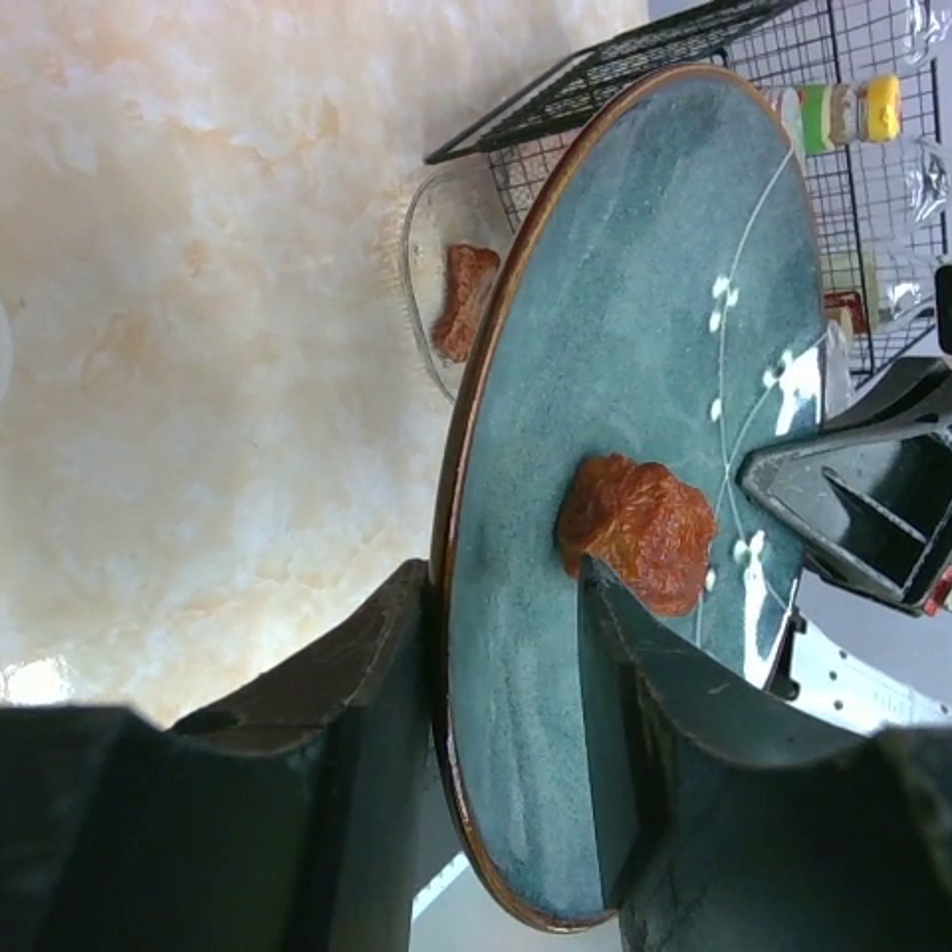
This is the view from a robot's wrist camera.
Moving the yellow bottle cap at [885, 88] which way, left or right, would make it less off-centre in the picture?
Left

Sweeping your eyes across from the right edge, would the plate at [653, 332] be seen before or after the midpoint?
Before

If the gripper moved sideways into the yellow bottle cap at [885, 88], which side of the gripper, left or right, would trail behind the contact, as the camera sees it?
Left

